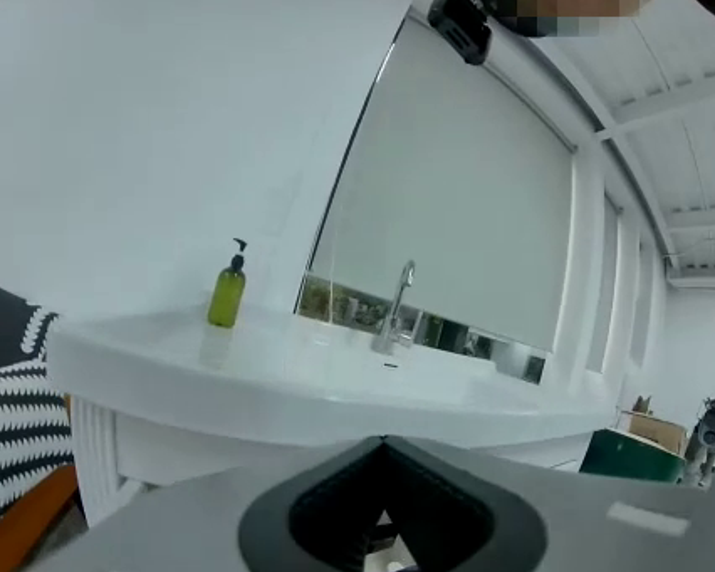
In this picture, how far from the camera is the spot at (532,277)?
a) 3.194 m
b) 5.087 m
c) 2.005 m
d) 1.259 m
d

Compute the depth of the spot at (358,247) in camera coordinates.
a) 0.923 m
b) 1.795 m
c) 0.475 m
a

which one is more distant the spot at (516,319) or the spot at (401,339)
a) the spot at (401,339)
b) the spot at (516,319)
b

